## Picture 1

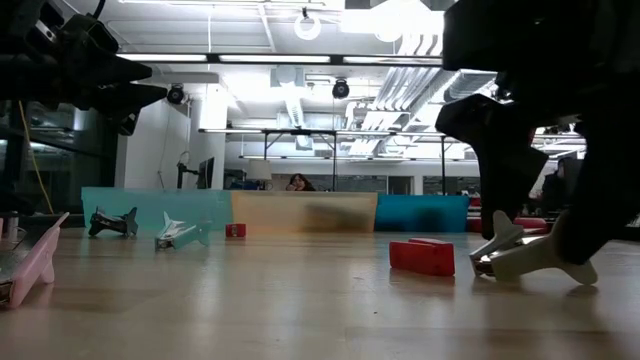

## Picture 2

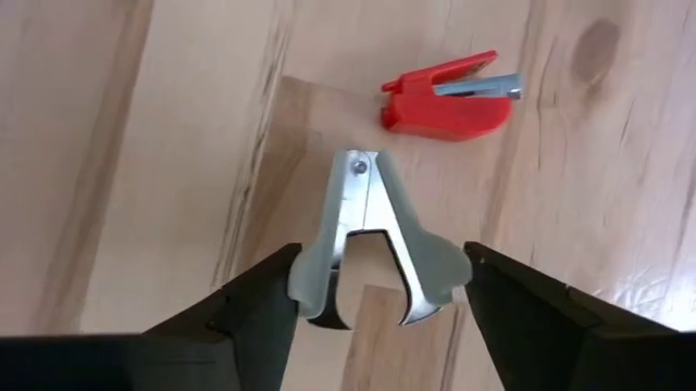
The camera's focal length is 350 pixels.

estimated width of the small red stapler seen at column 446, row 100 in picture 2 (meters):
0.026
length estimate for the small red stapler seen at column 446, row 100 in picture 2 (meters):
0.048
